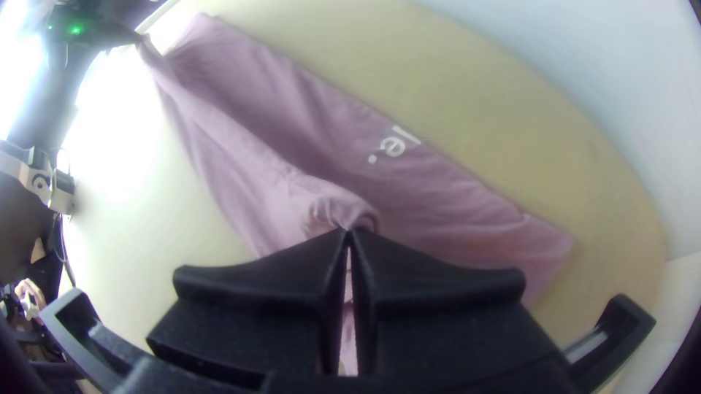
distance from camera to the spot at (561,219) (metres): 0.186
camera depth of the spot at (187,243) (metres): 0.211
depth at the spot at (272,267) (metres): 0.053
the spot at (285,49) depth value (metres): 0.291
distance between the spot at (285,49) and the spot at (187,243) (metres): 0.259
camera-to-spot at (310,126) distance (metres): 0.243
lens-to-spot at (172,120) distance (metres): 0.261
